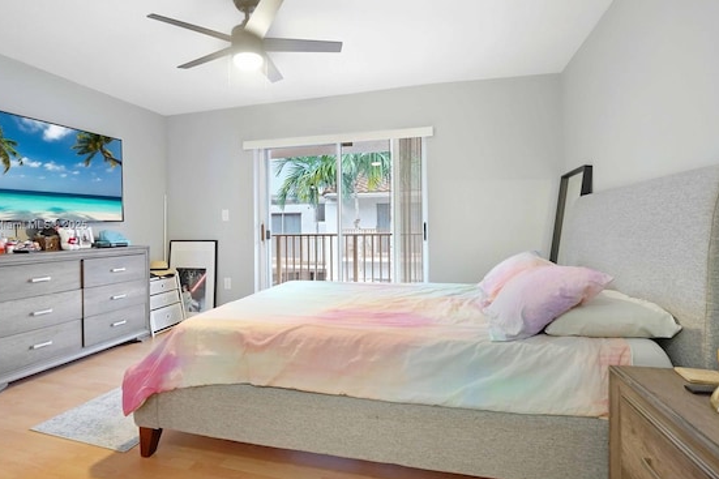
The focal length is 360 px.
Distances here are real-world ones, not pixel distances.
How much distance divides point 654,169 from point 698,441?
1.49 meters

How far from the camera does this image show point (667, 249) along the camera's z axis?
1.49m

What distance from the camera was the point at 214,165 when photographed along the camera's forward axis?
3997 millimetres

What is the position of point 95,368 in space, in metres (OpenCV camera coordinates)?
(-2.05, 1.00, 2.70)

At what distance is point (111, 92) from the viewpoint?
10.9ft

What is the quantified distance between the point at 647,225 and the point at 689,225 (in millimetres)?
296

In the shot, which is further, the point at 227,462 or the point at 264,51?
the point at 264,51

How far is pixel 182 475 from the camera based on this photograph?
1568mm

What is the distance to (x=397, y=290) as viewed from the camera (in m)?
2.52

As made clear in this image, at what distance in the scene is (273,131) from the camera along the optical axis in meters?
3.82

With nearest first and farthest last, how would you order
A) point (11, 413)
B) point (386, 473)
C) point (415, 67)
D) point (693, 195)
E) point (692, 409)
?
point (692, 409) → point (693, 195) → point (386, 473) → point (11, 413) → point (415, 67)

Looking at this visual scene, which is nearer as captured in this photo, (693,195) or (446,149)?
(693,195)

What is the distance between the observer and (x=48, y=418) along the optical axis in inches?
78.2

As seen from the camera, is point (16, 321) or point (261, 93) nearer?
point (16, 321)

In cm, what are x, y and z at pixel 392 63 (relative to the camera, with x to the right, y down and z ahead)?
(26, -145, 291)

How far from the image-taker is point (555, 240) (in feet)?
10.4

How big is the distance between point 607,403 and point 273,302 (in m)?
1.59

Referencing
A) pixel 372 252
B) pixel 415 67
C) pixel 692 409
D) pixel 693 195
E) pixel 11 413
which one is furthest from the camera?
pixel 372 252

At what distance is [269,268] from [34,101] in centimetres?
256

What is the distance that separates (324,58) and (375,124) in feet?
3.18

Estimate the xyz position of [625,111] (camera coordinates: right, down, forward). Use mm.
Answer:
(1503, -731, 2112)

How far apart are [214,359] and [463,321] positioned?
1165 mm

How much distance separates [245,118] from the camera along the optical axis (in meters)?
3.89
